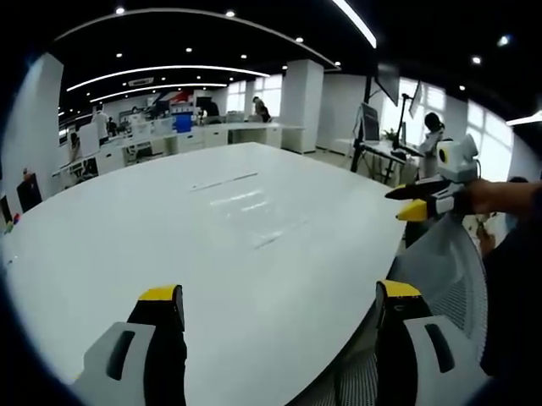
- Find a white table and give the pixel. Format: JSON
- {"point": [212, 237]}
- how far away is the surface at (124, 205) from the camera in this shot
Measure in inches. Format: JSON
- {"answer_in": 17.2}
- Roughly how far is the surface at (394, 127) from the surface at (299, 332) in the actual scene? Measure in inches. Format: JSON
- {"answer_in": 197.0}
